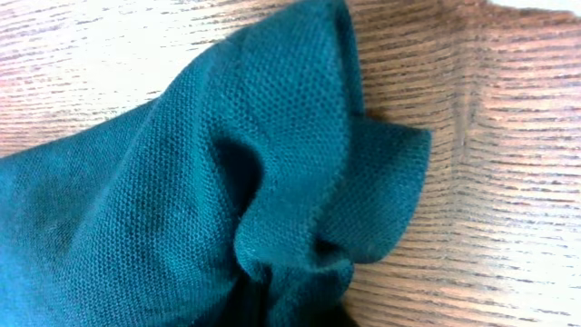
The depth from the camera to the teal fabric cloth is 77 mm.
